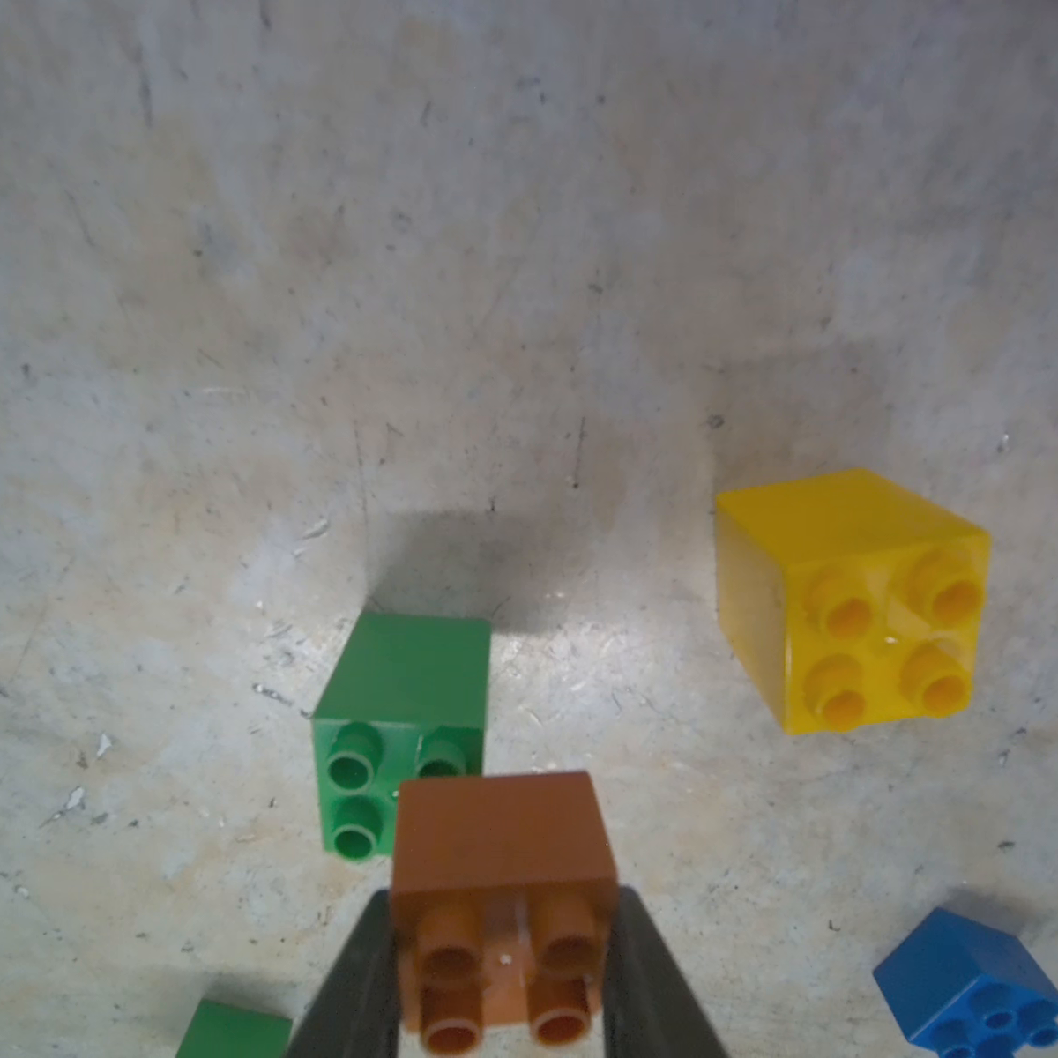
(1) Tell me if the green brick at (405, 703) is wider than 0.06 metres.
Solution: no
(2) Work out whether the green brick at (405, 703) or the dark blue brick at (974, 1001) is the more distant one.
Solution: the dark blue brick
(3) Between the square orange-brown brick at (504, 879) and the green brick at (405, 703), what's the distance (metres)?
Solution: around 0.039 metres
